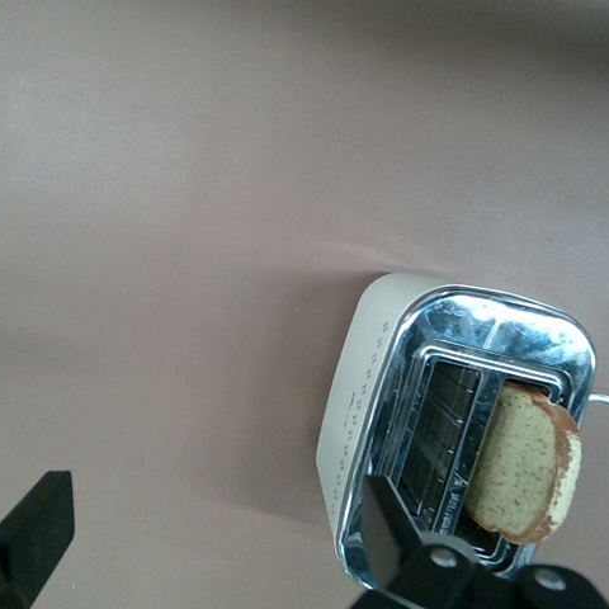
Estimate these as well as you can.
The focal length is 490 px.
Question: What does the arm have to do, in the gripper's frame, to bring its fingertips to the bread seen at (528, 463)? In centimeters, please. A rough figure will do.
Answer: right by 20, down by 7, forward by 16

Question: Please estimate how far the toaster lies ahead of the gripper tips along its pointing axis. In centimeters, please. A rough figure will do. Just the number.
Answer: 19

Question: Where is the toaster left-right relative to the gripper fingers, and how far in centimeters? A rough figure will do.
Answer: right by 14

